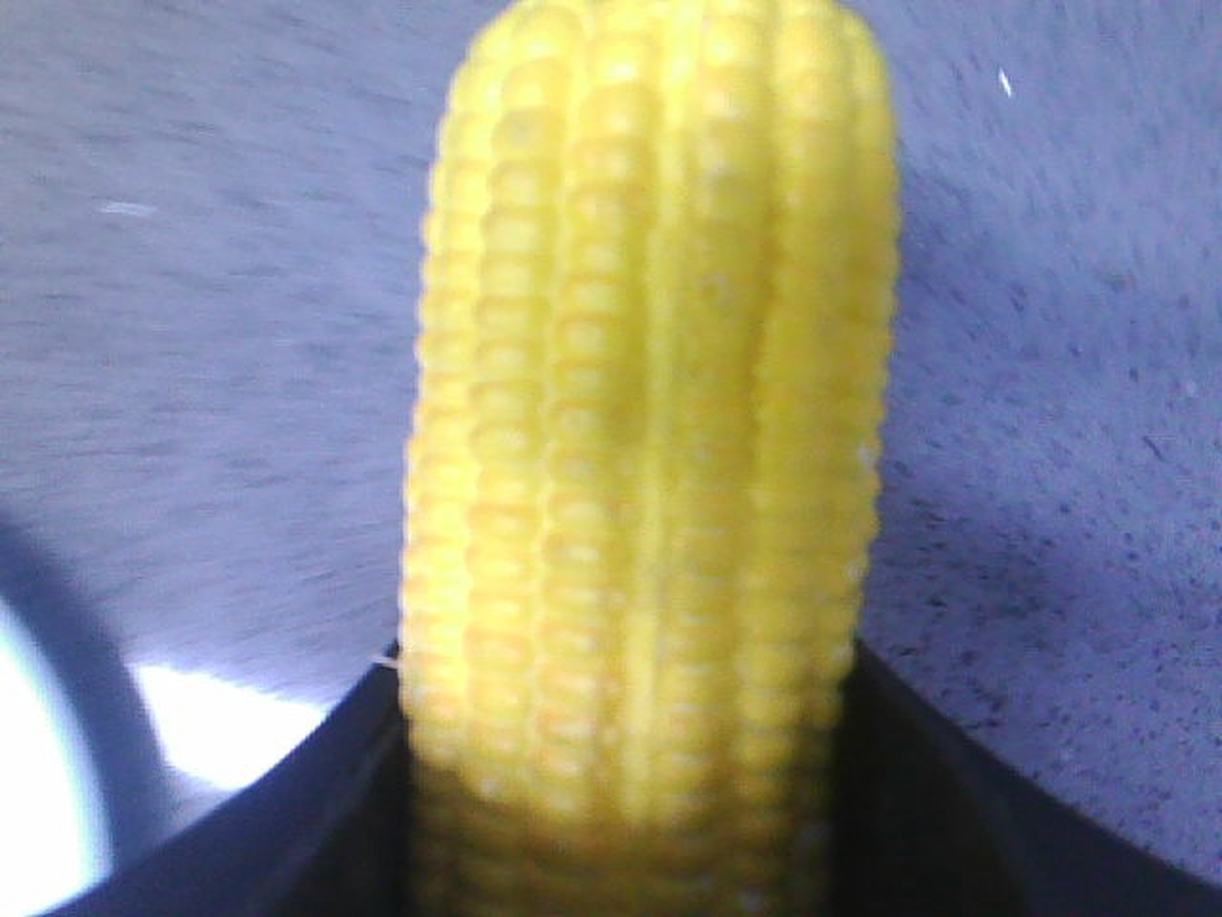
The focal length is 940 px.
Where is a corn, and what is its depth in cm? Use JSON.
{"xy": [663, 220], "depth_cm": 8.5}
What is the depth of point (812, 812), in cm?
7.3
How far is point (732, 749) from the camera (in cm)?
8.9
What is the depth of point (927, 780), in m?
0.08
